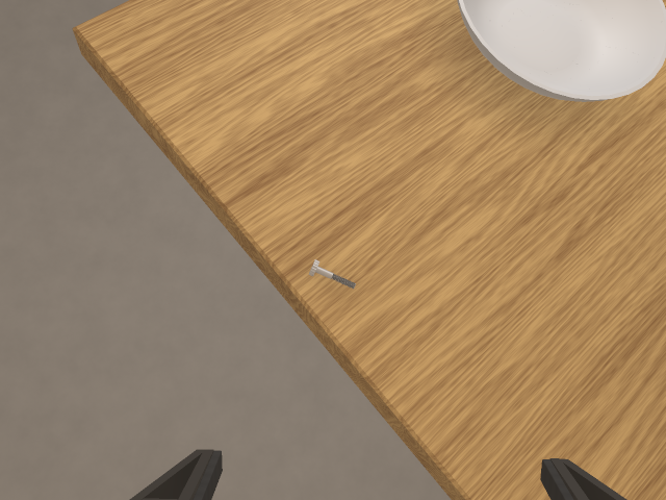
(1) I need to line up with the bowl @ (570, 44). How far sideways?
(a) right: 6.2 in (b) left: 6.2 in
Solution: (a)
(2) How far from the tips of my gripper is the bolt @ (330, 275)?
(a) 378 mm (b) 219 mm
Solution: (b)
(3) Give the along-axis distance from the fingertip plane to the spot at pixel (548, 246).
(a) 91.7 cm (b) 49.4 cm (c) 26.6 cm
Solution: (c)
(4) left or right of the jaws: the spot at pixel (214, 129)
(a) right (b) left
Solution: (b)
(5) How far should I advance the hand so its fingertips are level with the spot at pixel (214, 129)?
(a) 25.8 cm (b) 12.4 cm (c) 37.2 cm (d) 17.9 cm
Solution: (a)
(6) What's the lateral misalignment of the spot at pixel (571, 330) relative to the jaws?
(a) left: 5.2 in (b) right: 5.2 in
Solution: (b)
